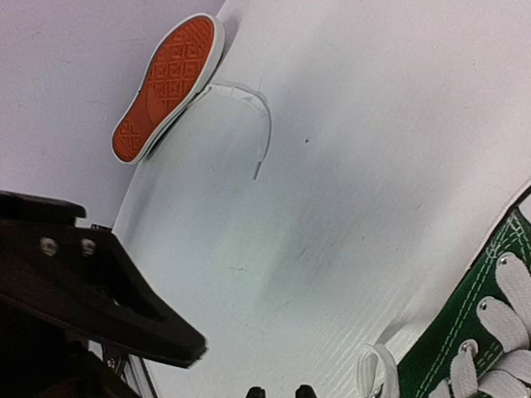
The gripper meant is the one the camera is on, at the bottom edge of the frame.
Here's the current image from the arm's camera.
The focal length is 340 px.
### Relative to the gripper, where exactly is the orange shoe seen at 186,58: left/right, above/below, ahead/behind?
Looks like 12.4 cm left, 11.3 cm up and 37.9 cm forward.

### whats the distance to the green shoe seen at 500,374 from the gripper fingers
It measures 7.2 cm.

